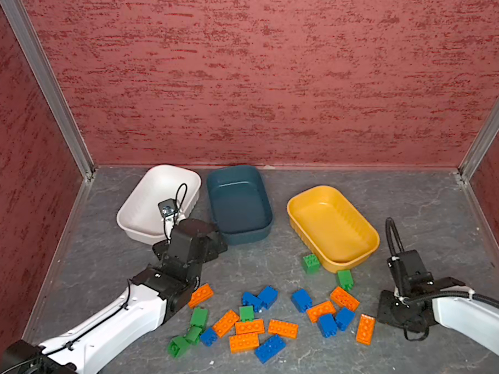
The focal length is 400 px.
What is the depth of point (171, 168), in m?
1.160
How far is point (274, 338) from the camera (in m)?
0.888
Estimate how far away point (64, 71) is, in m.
1.020
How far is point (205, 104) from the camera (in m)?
1.084
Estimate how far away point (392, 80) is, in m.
1.023
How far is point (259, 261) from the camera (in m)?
1.032
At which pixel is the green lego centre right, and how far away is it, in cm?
(345, 277), 96.9 cm
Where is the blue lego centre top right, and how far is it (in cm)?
(267, 296), 94.5 cm
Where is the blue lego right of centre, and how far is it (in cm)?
(302, 298), 97.1 cm
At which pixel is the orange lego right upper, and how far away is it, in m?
(339, 295), 0.955 m
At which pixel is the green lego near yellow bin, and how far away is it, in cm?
(312, 265), 98.5 cm
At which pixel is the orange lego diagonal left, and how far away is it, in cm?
(223, 327), 91.4 cm
